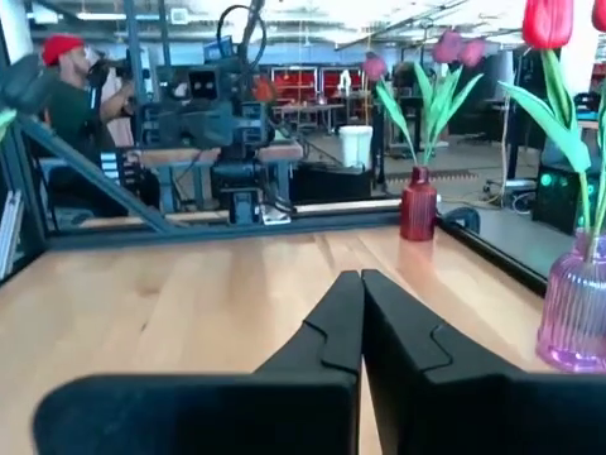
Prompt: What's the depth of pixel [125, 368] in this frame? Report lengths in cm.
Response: 40.4cm

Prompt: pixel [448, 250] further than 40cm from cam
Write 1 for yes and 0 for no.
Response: 1

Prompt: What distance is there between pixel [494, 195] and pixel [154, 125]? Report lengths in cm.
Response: 415.1cm

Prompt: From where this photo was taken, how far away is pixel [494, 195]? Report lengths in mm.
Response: 4115mm

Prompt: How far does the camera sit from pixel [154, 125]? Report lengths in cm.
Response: 57.1cm

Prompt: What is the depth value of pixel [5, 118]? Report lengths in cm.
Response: 29.6cm

